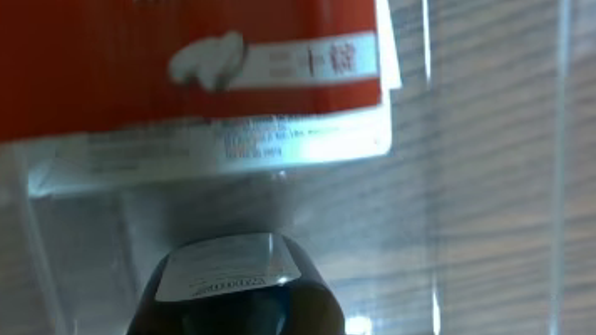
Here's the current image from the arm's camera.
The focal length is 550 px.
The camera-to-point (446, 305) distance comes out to twenty-two centimetres.
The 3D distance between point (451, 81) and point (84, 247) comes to fourteen centimetres.
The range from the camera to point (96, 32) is eight centimetres.
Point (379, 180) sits twenty centimetres from the camera.
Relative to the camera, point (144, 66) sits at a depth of eight centimetres.
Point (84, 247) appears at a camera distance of nineteen centimetres.
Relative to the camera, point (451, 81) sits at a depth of nineteen centimetres.
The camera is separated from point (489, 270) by twenty-two centimetres.
